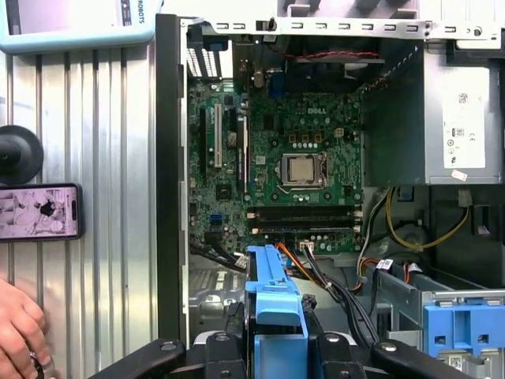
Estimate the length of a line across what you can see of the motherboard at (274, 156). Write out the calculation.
Real size: about 20.6 cm
Edge pixels: (274, 94), (274, 242)
Size in the image = 242 - 94 = 148 px
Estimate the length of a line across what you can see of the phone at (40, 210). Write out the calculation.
Real size: about 7.6 cm
Edge pixels: (40, 184), (41, 240)
Size in the image = sqrt((41 - 40)^2 + (240 - 184)^2) = 56 px
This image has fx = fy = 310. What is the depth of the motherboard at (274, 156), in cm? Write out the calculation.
Distance from the camera = focal length * real size / size in the image = 310 * 20.6 / 148 = 43.1 cm
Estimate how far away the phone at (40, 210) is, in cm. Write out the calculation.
Distance from the camera = focal length * real size / size in the image = 310 * 7.6 / 56 = 42.1 cm
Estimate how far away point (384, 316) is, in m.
0.447
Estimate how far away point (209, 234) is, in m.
0.419
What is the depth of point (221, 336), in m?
0.112
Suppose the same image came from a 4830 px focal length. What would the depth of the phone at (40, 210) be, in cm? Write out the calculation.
Distance from the camera = focal length * real size / size in the image = 4830 * 7.6 / 56 = 655.5 cm
